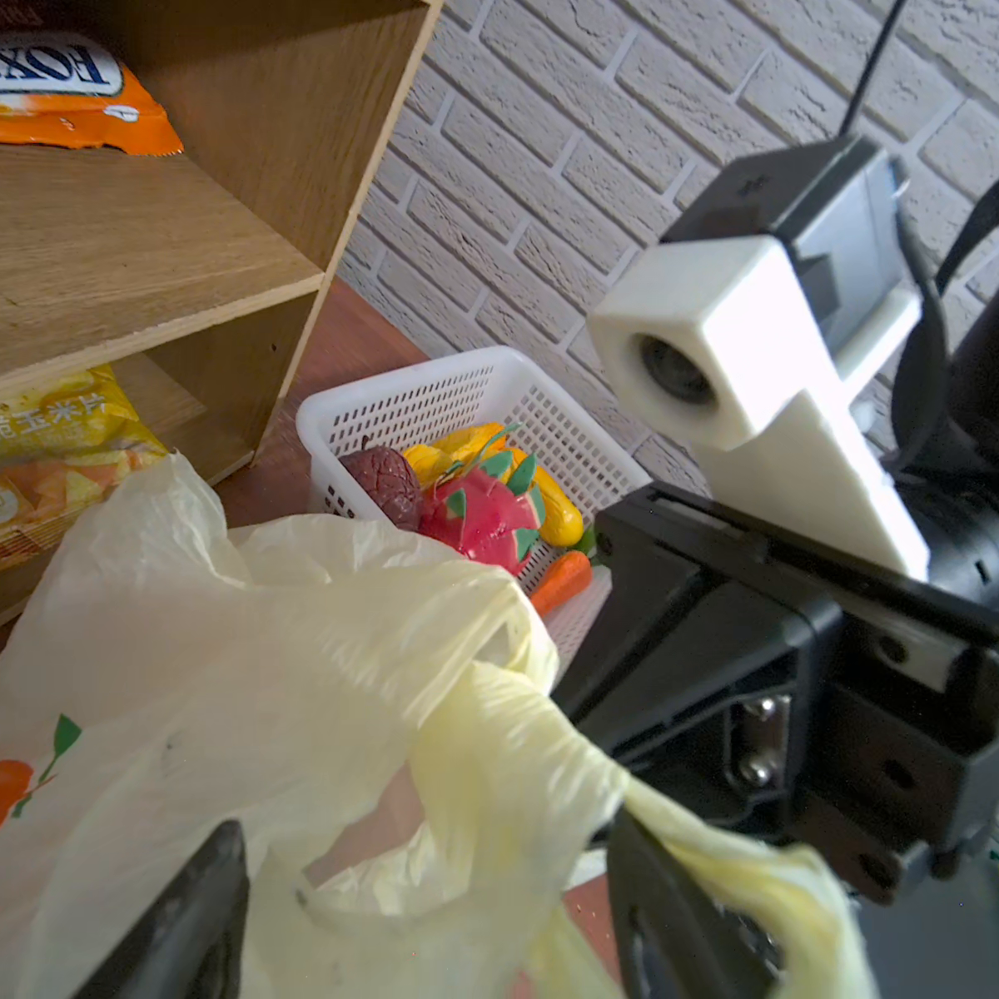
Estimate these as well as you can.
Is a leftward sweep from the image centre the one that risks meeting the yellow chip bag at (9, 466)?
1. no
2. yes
2
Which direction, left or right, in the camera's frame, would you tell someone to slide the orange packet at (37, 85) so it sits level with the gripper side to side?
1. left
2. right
2
